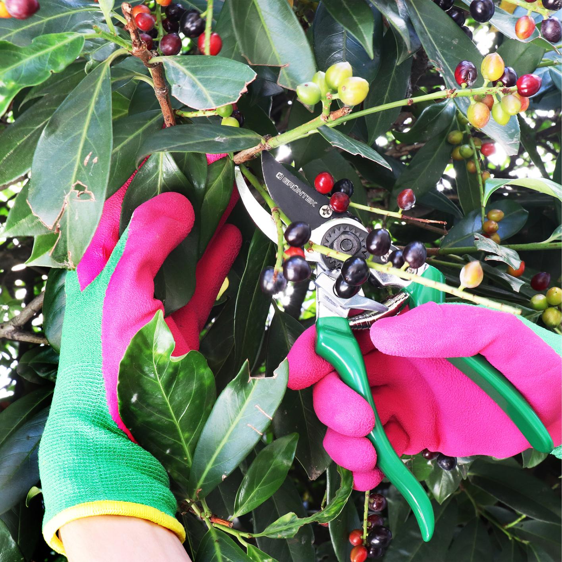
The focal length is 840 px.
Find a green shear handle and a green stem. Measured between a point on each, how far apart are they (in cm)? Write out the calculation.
Green shear handle: pixel (356, 379), depth ≈ 44.5 cm
Green stem: pixel (420, 280), depth ≈ 40.6 cm
Gap across the image ≈ 5.8 cm
Depth gap = 44.5 − 40.6 = 3.9 cm
Total distance = √(gap across the image² + depth gap²) = √(5.8² + 3.9²) = 7.0 cm
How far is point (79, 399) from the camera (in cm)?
42.8
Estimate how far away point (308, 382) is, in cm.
45.2
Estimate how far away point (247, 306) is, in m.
0.525
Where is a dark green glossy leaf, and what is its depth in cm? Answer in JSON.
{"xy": [74, 166], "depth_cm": 41.1}
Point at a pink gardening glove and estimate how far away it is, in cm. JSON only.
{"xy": [141, 271], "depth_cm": 44.4}
